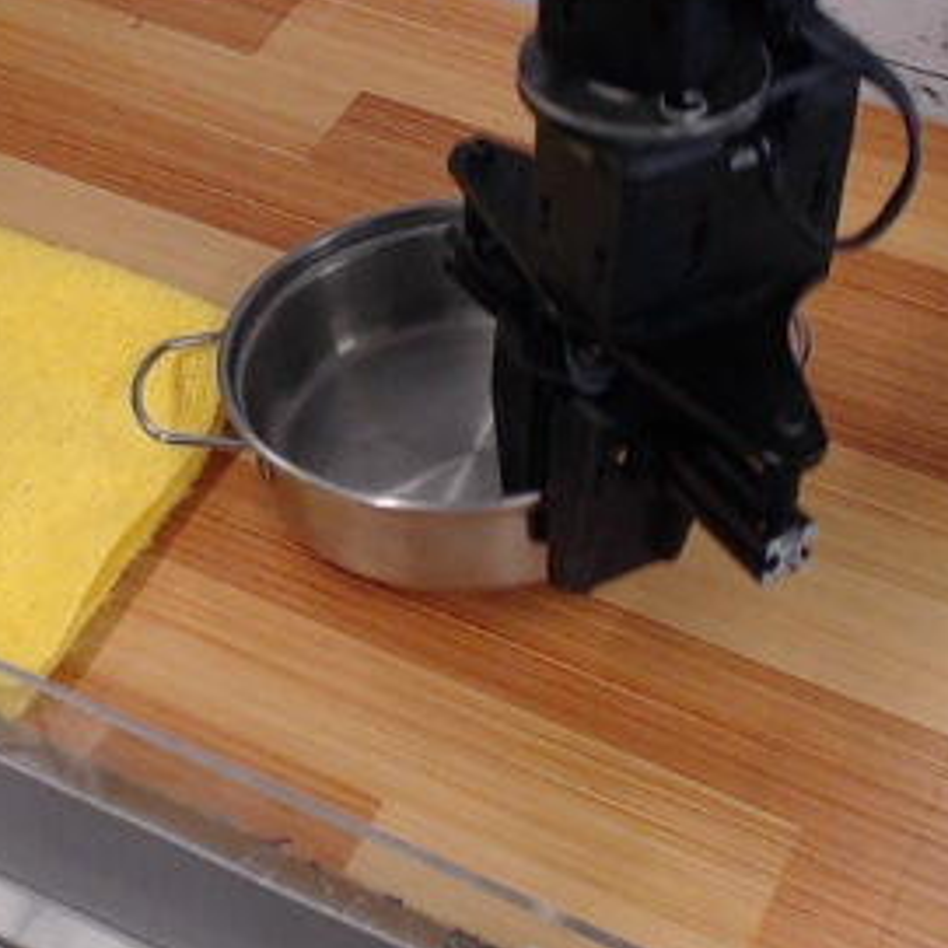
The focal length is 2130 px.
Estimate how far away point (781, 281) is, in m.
0.368
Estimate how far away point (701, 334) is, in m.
0.357
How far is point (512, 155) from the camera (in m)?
0.402
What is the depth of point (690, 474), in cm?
36.1
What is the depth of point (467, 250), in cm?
41.6
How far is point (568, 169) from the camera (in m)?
0.354
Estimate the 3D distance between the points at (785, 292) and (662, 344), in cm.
2.6
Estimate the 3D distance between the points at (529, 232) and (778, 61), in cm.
5.9
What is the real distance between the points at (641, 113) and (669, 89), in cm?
0.6
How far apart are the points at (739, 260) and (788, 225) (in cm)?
1.0
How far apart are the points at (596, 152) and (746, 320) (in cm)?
4.2
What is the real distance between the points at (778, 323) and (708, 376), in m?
0.019
